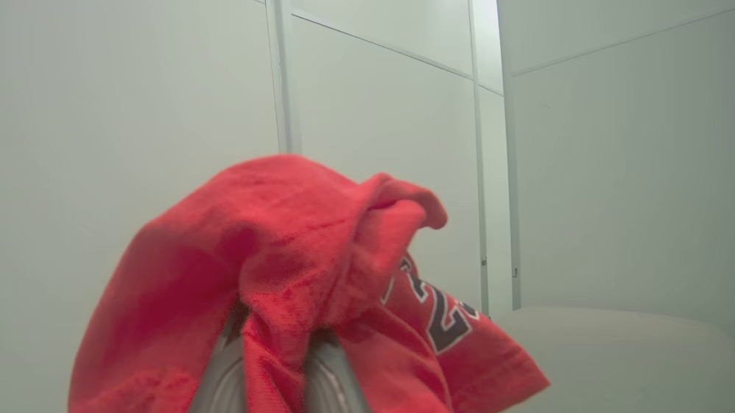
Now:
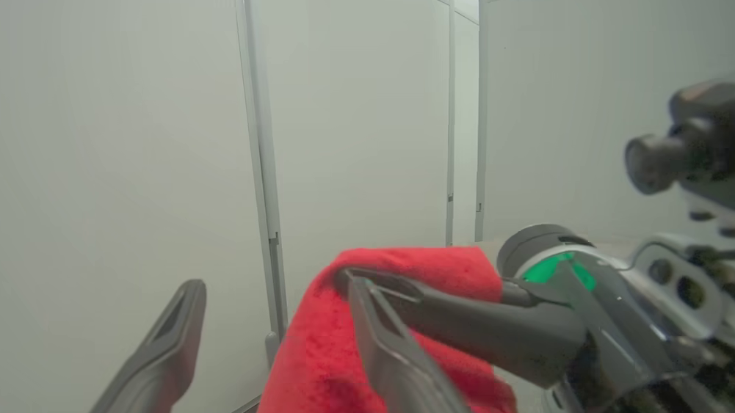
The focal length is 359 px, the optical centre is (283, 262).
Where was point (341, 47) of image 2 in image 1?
[372, 123]
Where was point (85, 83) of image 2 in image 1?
[138, 165]
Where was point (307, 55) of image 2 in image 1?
[340, 132]
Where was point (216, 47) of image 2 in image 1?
[258, 129]
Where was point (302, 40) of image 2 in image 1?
[336, 119]
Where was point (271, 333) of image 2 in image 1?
hidden
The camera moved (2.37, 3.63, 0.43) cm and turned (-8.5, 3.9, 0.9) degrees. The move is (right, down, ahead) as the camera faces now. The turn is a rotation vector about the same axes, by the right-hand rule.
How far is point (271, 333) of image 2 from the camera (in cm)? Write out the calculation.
Match in image 1: hidden, so can't triangulate
Depth by eye ≈ 95.8 cm
